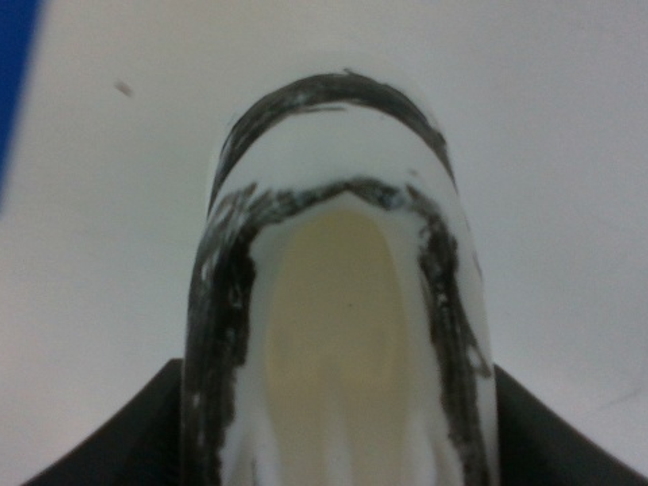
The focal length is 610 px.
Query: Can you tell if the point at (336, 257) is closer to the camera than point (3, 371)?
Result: yes
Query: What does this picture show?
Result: A close, blurry view of a rounded white object with dark streaky bands and a pale inner area, in front of a plain light surface.
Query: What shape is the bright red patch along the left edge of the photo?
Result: The patch along the left edge is blue, not red.
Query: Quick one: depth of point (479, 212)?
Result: ~20.8 centimeters
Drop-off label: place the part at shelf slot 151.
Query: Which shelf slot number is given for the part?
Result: Slot 151
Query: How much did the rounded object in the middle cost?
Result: Can't tell from the photo.
